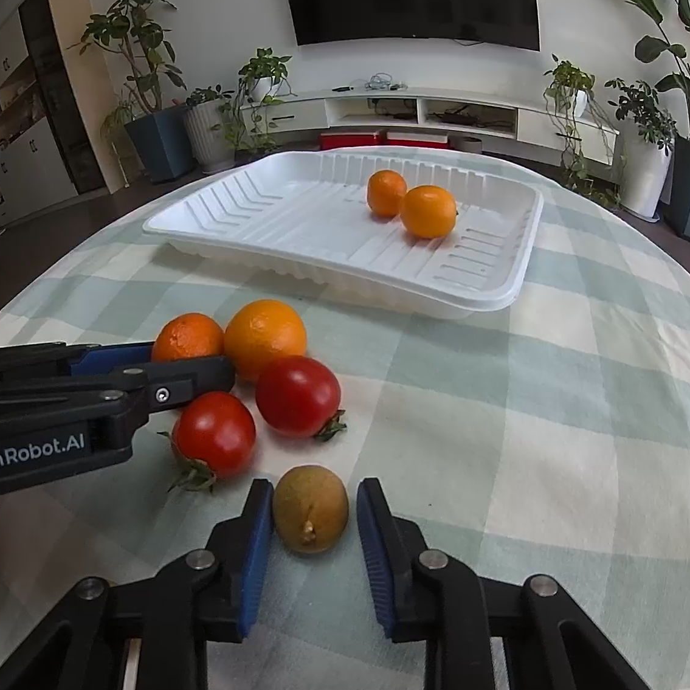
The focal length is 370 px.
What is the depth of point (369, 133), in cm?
167.7
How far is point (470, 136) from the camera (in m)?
1.523
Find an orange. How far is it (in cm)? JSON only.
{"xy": [267, 332], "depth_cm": 15.1}
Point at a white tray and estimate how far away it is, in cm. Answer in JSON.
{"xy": [293, 213], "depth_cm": 29.0}
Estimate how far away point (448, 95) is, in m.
1.330
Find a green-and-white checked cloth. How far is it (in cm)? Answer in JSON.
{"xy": [591, 433], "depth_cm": 12.6}
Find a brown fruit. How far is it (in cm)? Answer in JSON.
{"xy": [310, 507], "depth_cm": 10.7}
